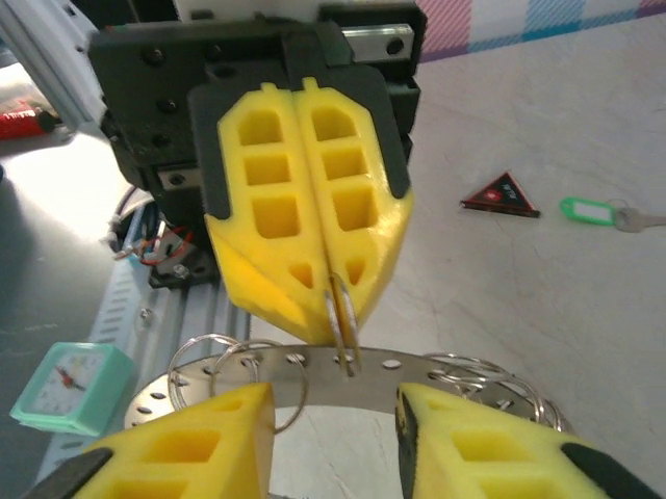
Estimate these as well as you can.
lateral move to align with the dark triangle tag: 16 cm right
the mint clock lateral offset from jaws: 19 cm left
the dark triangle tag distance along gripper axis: 30 cm
